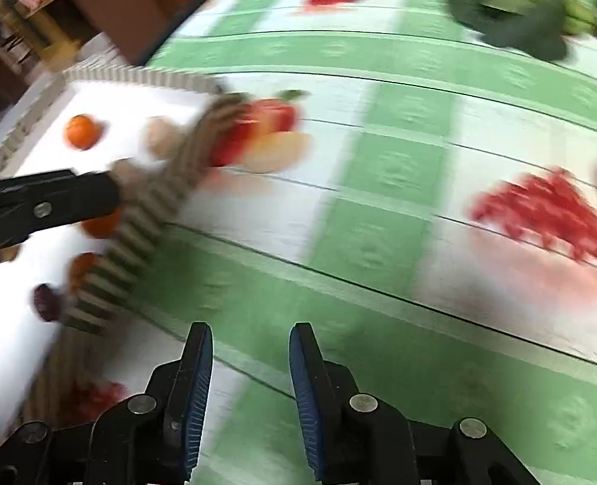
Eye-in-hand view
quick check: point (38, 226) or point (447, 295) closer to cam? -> point (38, 226)
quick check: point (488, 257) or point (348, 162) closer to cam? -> point (488, 257)
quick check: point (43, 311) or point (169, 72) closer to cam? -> point (43, 311)
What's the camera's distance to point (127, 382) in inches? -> 7.0 inches
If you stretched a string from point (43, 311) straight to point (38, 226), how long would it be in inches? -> 5.3 inches
